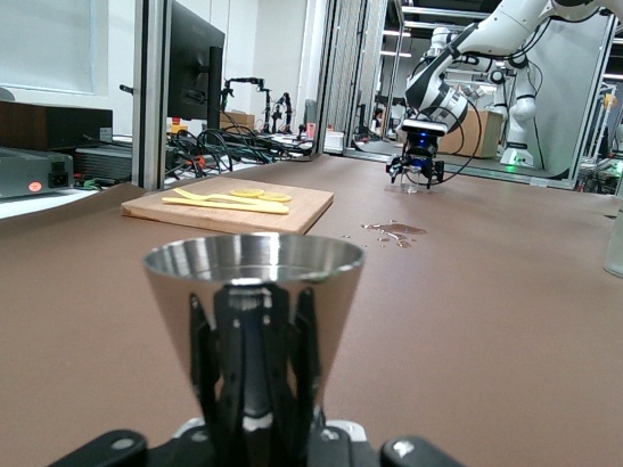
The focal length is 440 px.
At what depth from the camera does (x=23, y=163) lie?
608mm

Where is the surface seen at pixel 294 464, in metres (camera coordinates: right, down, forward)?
(-0.004, 0.051, 0.096)

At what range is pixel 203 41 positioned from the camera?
1398 millimetres

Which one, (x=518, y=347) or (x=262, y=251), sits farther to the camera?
(x=518, y=347)

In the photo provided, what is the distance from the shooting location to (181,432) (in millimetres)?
122

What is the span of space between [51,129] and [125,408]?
0.613 meters

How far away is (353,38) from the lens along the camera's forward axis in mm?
2350

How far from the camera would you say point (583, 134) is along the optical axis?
2216 mm

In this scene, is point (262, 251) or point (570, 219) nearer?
point (262, 251)

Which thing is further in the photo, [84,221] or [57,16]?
[57,16]

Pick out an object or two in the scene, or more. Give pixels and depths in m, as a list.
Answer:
- jigger (254, 322): 0.082 m

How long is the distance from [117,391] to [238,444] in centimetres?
17.9

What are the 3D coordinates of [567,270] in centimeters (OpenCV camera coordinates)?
(34.0, 4.9, 58.3)

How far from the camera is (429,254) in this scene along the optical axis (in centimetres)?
57.7

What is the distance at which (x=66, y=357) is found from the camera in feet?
0.869

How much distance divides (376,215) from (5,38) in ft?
8.407

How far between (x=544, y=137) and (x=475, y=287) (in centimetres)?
273.4

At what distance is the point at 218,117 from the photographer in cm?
142.9
